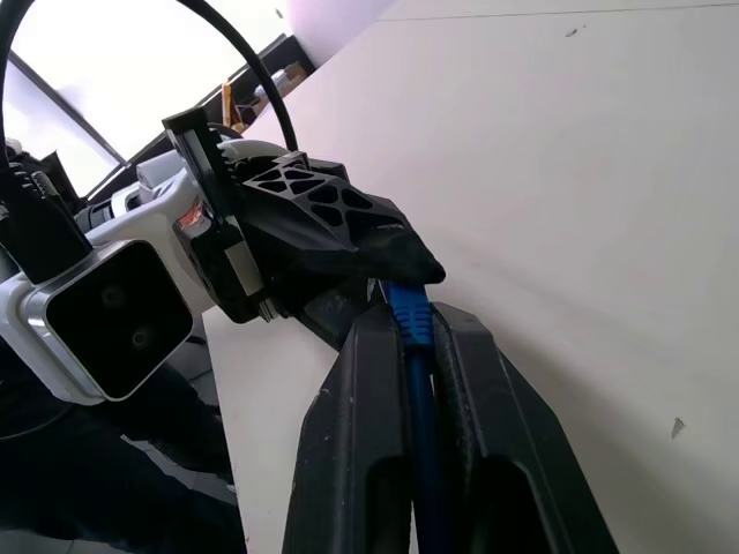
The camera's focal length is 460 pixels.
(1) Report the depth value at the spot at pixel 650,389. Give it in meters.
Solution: Around 0.152 meters.
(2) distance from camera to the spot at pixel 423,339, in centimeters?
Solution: 8.4 centimeters from the camera.
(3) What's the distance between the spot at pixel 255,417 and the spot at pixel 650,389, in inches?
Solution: 7.6 inches or so.
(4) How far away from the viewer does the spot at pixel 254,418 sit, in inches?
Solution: The depth is 10.1 inches.
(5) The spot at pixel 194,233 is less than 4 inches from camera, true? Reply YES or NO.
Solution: NO
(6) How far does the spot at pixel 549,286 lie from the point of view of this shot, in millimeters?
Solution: The camera is 201 millimeters from the spot at pixel 549,286.
